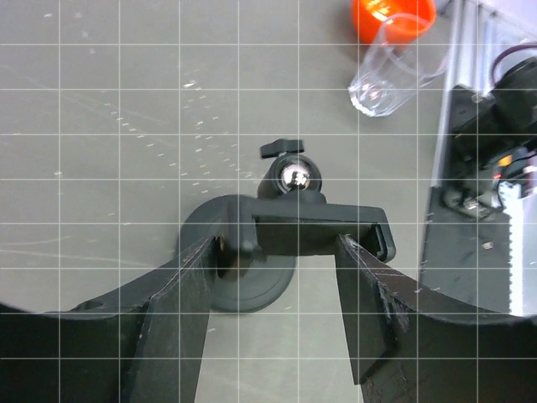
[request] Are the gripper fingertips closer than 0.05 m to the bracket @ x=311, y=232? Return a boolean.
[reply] true
